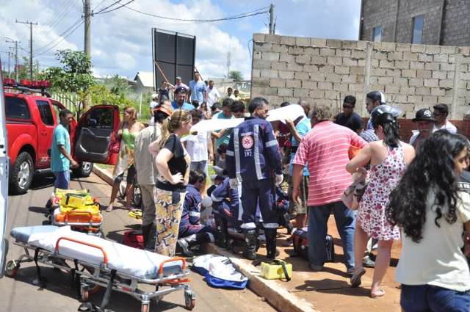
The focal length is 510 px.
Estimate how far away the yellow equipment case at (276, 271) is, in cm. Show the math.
Opposite edges: (260, 268), (292, 271)
Real size ≈ 36.6 cm
Size in the image = √((292 - 260)² + (271 - 268)²) = 32 px
Depth = focal length × real size / size in the image = 510 × 36.6 / 32 = 583.3 cm
